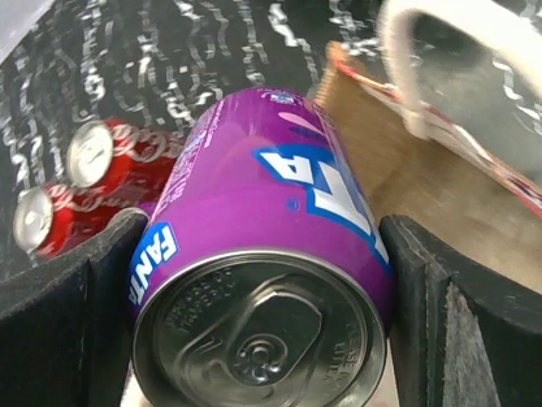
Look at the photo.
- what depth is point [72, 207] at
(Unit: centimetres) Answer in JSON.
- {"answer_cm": 44.5}
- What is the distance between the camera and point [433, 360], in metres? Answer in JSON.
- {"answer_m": 0.097}
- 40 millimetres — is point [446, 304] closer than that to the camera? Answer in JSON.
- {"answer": false}
